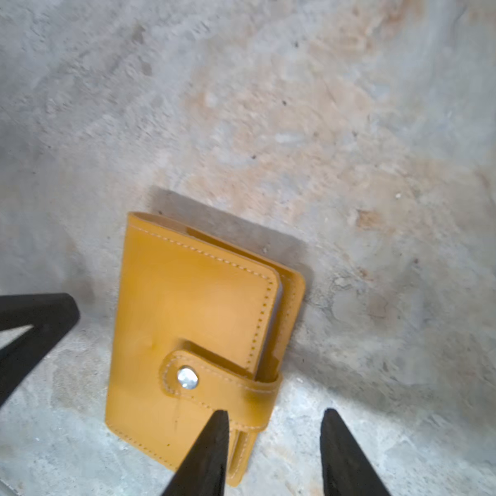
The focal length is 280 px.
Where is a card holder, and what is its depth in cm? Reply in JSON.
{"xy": [208, 300], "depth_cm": 11.1}
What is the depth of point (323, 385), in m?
0.12
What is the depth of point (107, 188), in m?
0.14
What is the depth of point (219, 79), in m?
0.12
